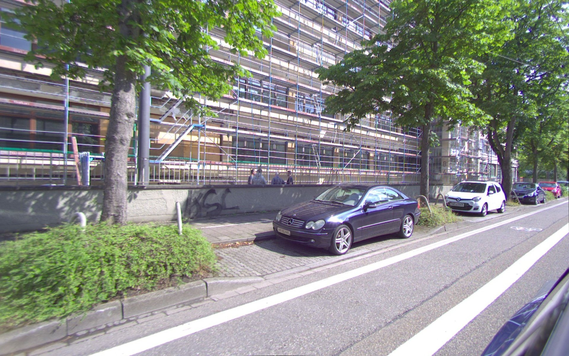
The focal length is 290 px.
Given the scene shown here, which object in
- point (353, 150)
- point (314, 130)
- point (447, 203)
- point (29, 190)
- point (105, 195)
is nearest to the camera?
point (29, 190)

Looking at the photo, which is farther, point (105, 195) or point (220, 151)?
point (220, 151)

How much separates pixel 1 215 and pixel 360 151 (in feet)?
91.8

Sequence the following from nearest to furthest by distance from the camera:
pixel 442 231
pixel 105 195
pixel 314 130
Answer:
1. pixel 105 195
2. pixel 442 231
3. pixel 314 130

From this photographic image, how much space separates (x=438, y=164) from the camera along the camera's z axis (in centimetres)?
3765

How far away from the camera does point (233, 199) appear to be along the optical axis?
9.85 m

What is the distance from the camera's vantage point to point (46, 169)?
13627mm

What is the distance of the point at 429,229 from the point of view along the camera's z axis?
8.71 m

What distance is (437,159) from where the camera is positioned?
37.2 metres

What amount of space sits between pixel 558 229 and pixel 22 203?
14365mm

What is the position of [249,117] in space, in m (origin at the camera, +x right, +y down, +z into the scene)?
(-2.23, -3.87, 20.96)

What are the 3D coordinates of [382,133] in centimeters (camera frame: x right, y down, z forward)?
(1109, -433, 3218)

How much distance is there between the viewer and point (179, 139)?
18008mm

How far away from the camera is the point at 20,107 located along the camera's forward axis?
12.4m

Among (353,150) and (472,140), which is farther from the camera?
(472,140)

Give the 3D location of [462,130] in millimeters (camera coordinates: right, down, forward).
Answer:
(23237, -5433, 37696)

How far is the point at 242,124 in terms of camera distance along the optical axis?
20.6m

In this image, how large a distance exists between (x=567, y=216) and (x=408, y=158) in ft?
76.7

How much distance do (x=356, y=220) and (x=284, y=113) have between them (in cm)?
1706

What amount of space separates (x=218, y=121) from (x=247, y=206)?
10.7 meters

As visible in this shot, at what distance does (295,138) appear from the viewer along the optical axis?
2190 cm

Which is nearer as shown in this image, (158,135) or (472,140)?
(158,135)

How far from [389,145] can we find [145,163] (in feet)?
85.8
